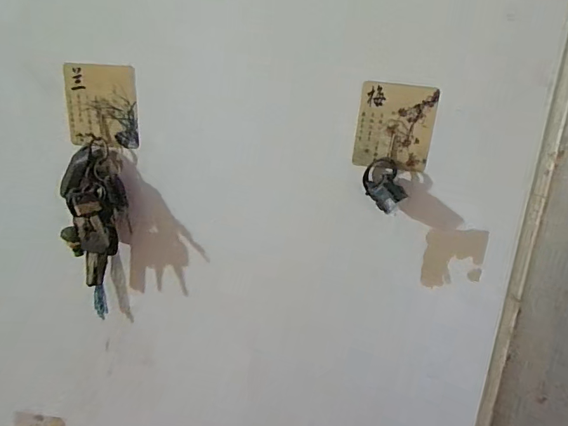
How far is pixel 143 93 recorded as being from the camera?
42.5 centimetres

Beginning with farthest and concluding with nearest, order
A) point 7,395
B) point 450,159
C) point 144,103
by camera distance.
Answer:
point 7,395, point 450,159, point 144,103

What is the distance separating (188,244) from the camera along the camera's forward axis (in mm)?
481

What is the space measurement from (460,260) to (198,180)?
298 millimetres

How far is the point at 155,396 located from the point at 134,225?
235 millimetres

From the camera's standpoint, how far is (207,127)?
465 mm

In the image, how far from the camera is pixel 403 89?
0.405 metres

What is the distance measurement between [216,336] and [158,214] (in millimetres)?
177

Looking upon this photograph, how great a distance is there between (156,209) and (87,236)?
7.3cm

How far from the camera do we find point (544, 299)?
274 mm

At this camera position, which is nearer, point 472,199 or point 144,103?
point 144,103

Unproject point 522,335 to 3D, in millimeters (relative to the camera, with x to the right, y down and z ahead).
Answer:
(155, 79, 286)

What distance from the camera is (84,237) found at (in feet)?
1.393

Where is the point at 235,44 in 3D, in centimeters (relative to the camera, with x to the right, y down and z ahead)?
(-5.3, -18.4, 45.0)

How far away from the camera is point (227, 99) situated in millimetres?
470

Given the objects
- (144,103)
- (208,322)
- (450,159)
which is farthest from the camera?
(208,322)

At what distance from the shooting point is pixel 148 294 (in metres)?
0.506

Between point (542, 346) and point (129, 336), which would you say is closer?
point (542, 346)

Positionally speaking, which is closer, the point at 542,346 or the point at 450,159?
the point at 542,346

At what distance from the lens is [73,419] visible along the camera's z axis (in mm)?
576

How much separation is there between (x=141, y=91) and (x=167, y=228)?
14.8 cm

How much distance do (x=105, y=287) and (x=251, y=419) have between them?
0.253 meters

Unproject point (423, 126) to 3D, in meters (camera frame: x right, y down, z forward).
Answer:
(0.137, -0.086, 0.417)
